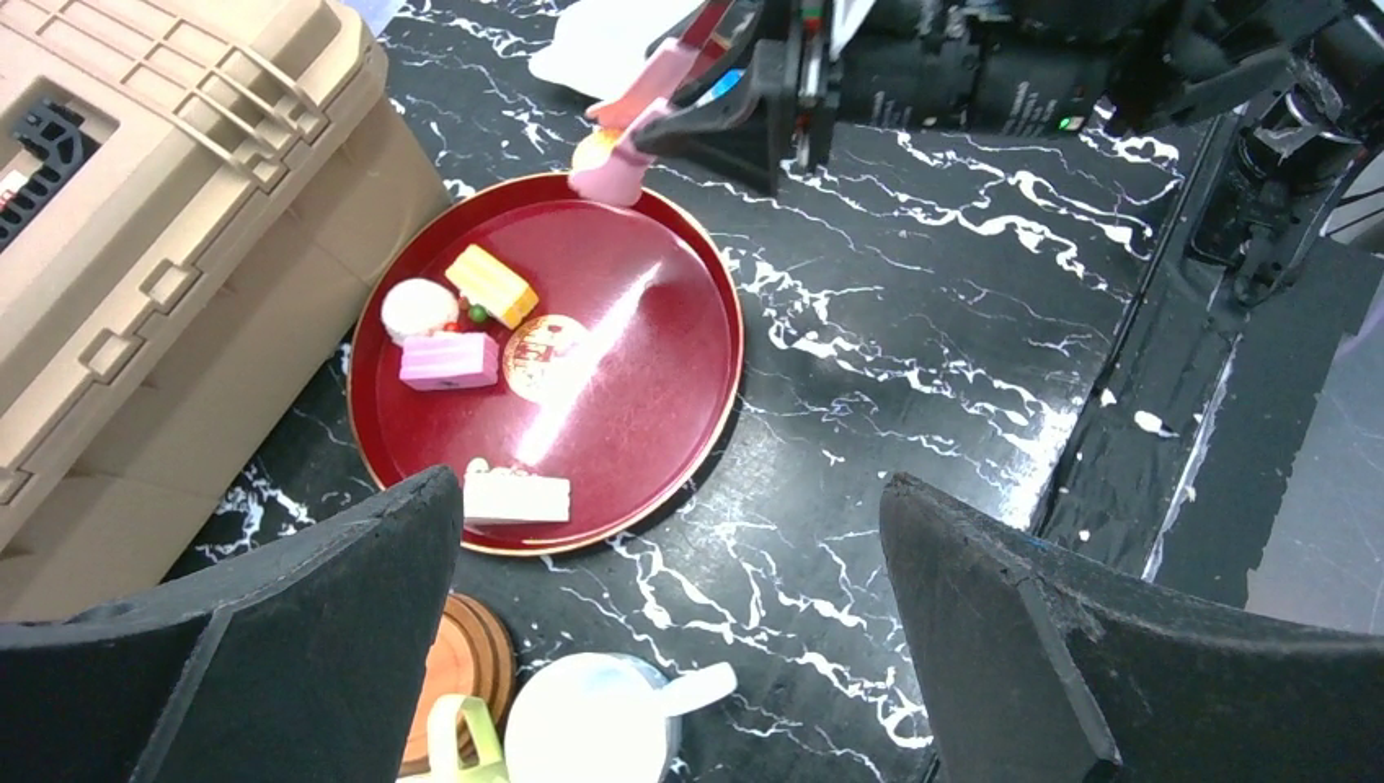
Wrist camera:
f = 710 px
Q1. I'm about to grab the white puff at (420, 305). How wide is it (inches)? Number only.
A1. 2.2

Q2. Which is farther out, the white mug at (593, 733) or the white puff at (420, 305)?
A2. white puff

Q3. how far the white puff at (420, 305) from the white mug at (593, 733)
I need it in inches. Number only.
A3. 13.3

